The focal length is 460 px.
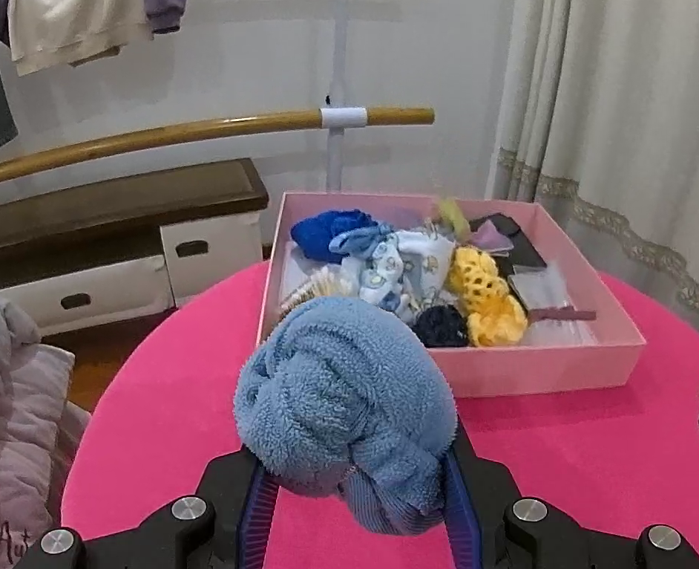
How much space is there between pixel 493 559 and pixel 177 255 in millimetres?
1583

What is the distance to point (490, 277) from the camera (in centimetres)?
45.8

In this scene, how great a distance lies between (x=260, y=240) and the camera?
159.5cm

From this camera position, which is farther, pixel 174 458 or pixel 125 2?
pixel 125 2

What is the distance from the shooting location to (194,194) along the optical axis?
1.53 metres

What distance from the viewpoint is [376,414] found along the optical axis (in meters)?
0.10

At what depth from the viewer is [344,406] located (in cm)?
9.4

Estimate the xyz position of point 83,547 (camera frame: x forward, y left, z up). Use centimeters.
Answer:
(6.4, 4.8, -4.6)

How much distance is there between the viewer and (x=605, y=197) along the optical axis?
1.33 meters

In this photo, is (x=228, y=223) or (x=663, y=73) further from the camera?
(x=228, y=223)

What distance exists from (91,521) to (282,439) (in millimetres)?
292

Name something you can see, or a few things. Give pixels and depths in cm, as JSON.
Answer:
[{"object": "low dark bench", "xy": [107, 224], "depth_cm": 139.1}, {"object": "pink box", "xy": [547, 371], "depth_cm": 38.4}, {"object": "pink round table", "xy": [574, 491], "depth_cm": 31.0}]

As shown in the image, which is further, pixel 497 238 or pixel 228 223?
pixel 228 223

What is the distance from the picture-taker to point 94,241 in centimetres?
146.1

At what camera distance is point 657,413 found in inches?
14.86

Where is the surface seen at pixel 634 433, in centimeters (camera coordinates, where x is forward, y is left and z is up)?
(35.8, -26.3, -13.6)

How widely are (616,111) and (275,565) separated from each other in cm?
144.9

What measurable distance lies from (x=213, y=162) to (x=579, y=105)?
1378 mm
